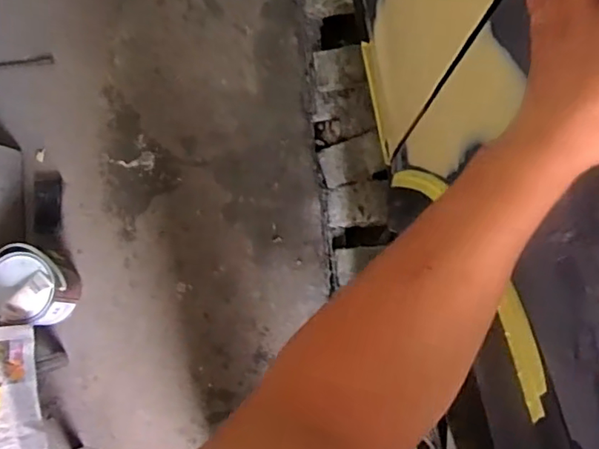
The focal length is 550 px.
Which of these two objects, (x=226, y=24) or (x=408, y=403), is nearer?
(x=408, y=403)

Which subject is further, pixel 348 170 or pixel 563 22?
pixel 348 170

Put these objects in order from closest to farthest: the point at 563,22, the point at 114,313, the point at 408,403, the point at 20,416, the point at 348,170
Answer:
the point at 408,403, the point at 563,22, the point at 20,416, the point at 114,313, the point at 348,170

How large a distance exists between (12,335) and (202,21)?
38.15 inches

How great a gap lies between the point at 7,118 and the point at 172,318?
0.77 m

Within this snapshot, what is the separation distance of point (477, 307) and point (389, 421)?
0.08 metres

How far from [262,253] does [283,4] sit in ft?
2.23

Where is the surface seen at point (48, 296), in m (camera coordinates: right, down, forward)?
(-0.554, 0.160, 1.181)

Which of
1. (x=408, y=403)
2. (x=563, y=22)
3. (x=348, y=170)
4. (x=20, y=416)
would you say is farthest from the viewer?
(x=348, y=170)

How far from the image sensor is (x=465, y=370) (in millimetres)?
330

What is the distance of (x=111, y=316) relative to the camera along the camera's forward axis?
1340mm

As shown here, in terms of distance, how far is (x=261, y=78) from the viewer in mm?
1473

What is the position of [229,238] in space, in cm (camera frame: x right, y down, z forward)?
(-17.9, 3.5, 138.9)

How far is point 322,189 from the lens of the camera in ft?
4.79

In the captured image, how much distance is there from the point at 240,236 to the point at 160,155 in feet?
0.98

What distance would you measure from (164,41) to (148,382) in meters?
0.92

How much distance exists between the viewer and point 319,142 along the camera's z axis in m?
1.51

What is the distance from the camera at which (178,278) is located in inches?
53.92

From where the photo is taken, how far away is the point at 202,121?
58.43 inches

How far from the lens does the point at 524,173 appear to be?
318 mm

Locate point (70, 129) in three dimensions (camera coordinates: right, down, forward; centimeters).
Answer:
(-62.5, -26.0, 146.1)

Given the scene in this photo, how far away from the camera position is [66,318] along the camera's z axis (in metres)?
1.30
